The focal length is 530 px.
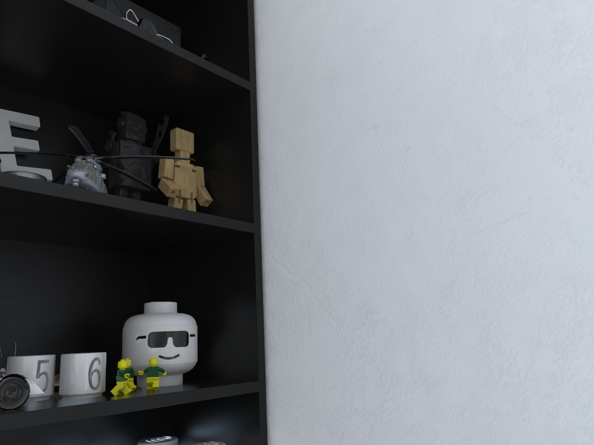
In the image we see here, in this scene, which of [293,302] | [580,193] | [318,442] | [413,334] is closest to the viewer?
[580,193]

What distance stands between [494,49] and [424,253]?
1.09 ft

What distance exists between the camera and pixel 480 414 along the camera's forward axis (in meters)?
0.74

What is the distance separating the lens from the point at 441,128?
2.78 ft

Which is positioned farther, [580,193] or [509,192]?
[509,192]

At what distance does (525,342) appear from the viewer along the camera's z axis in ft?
2.37

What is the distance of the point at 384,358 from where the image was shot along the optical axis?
2.79ft

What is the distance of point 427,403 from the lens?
2.61 feet

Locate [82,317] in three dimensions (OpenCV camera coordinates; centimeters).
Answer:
(-44, 20, 108)

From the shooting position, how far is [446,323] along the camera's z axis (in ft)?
2.61

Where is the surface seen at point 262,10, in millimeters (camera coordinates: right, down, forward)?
(-77, -465, 1156)

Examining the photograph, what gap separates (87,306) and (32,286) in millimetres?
121

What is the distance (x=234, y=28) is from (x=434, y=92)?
1.70ft

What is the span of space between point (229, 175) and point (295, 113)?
19 cm

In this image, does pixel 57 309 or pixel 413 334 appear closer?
pixel 413 334

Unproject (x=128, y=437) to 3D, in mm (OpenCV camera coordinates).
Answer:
(-358, 458, 1114)

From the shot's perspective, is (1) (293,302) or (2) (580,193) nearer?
(2) (580,193)

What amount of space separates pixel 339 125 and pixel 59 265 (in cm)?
63

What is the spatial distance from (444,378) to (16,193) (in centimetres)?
66

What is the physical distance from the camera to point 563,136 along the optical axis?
729 mm

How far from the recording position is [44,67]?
0.98 m

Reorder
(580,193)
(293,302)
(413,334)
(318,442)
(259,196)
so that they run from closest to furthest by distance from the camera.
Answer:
(580,193) → (413,334) → (318,442) → (293,302) → (259,196)

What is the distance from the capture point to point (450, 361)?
0.78 meters
